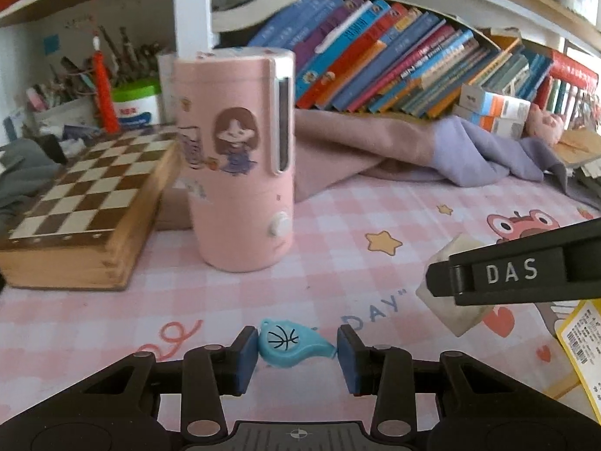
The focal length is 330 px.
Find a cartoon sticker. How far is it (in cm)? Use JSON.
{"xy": [234, 126], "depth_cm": 18.3}
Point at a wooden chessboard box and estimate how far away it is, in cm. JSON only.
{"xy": [85, 232], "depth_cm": 21.7}
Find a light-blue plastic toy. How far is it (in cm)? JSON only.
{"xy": [285, 340], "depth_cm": 13.2}
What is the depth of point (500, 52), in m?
0.410
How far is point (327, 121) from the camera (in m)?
0.356
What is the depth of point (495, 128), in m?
0.458
